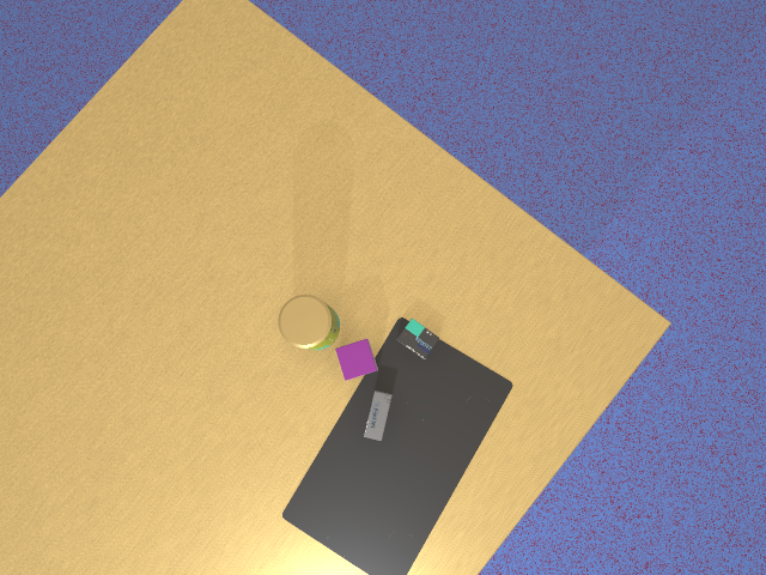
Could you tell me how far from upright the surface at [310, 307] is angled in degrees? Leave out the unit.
90

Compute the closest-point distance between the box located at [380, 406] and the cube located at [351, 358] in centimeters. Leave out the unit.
2.8

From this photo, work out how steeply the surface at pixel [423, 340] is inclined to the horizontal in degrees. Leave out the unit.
0

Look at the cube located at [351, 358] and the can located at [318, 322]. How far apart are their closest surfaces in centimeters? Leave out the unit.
1.4

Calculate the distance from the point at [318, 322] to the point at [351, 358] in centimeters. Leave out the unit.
8.6

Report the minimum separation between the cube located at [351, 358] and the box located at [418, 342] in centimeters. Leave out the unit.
4.1

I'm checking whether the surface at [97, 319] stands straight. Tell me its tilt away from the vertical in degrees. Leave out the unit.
90

